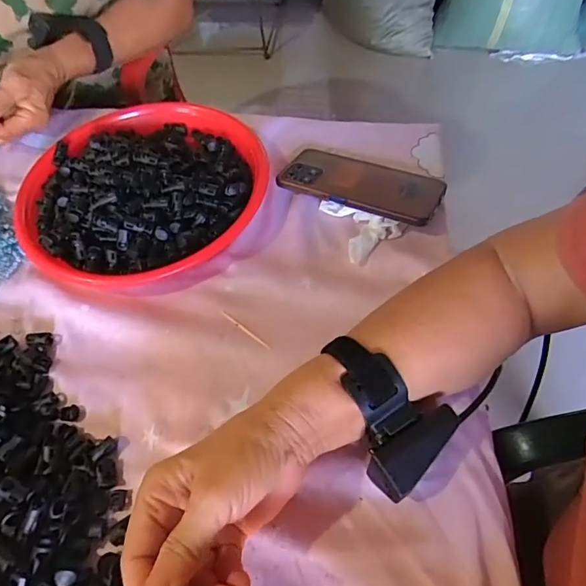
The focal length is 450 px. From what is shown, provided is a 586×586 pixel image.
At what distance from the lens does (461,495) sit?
1.025 feet

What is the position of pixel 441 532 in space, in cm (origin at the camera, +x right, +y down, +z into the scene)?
(9.9, 16.0, 30.0)

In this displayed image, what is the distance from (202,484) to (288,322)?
6.68 inches

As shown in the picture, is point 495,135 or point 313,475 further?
point 495,135

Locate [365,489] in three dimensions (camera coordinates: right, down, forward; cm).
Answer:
(5.1, 13.8, 31.6)

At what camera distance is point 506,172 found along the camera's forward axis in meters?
1.69

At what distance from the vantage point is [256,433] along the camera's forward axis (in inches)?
10.55

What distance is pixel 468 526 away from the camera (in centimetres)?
30.4

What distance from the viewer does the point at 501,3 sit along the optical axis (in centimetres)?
129.5

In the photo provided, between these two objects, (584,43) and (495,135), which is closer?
(584,43)

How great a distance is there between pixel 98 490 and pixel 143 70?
0.59 metres

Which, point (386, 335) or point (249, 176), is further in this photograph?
point (249, 176)

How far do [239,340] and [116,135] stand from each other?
30.1 cm

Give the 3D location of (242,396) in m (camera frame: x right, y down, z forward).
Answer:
(-0.040, 0.082, 0.357)

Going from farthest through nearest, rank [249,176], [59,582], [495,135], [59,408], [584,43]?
1. [495,135]
2. [584,43]
3. [249,176]
4. [59,408]
5. [59,582]

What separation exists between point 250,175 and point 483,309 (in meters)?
0.28

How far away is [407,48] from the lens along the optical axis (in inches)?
59.63

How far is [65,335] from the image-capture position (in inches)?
15.83

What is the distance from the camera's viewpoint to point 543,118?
158.3cm

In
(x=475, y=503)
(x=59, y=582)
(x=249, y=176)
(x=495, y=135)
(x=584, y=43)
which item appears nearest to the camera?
(x=59, y=582)

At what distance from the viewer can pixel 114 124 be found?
1.730 ft

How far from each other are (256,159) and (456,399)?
31.1 centimetres

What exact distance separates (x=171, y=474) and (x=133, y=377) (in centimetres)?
13.5
